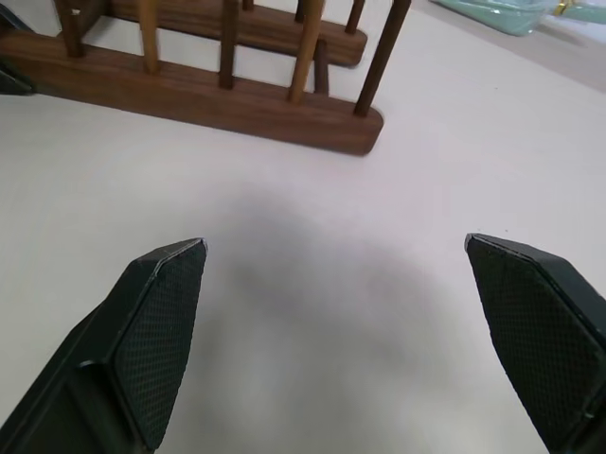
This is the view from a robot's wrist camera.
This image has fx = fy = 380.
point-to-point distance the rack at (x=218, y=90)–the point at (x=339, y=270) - 10.9 centimetres
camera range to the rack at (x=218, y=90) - 18.7 centimetres
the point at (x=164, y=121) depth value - 19.1 centimetres
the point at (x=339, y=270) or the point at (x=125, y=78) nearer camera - the point at (x=339, y=270)
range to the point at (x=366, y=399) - 12.2 centimetres
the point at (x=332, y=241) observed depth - 16.4 centimetres
